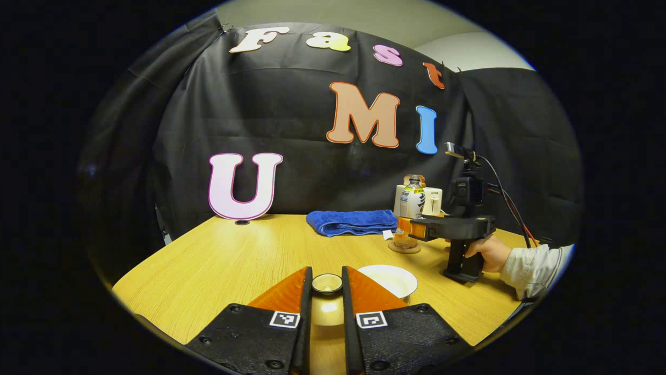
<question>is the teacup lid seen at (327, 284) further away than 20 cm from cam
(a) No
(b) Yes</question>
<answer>(a)</answer>
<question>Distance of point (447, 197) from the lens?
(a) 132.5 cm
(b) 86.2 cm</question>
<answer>(b)</answer>
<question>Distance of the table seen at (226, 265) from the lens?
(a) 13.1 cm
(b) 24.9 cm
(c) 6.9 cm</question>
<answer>(b)</answer>
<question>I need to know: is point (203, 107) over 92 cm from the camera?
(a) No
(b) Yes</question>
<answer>(a)</answer>
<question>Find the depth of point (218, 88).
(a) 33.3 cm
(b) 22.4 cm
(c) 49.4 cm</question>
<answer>(c)</answer>
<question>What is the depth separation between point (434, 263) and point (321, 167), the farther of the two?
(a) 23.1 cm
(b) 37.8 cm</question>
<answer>(b)</answer>
